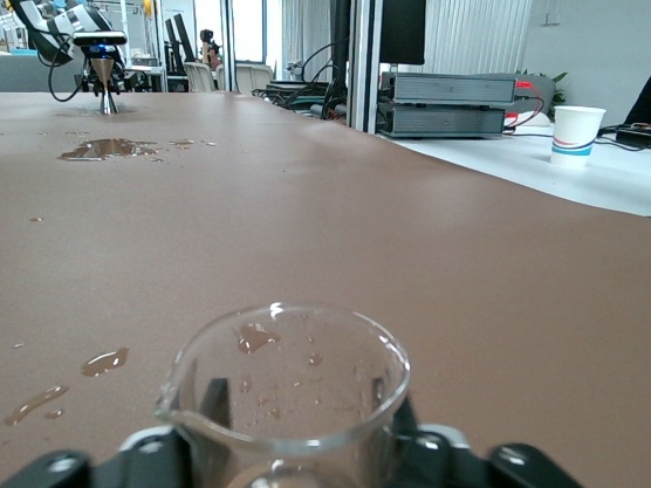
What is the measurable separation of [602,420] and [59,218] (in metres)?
0.382

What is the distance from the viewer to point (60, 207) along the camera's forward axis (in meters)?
0.388

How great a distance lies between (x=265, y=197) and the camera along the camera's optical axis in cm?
43.2

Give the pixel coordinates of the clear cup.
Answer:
(289, 400)

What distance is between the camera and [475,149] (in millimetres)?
793

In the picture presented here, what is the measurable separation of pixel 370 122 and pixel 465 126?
0.234 m

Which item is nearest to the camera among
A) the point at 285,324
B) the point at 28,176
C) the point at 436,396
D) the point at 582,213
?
the point at 285,324

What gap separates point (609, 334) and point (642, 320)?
0.029 metres

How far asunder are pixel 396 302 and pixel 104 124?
0.796m

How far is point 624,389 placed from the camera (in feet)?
0.609

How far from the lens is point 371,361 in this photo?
16.0cm

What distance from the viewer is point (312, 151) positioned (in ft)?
2.154

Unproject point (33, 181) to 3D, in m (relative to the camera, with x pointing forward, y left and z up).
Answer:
(0.463, 0.298, 0.063)

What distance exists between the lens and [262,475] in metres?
0.120

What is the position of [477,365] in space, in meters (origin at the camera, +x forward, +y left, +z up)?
(0.199, -0.067, -0.054)

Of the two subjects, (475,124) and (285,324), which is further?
(475,124)

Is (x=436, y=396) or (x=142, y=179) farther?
(x=142, y=179)

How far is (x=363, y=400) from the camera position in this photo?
15.0 cm
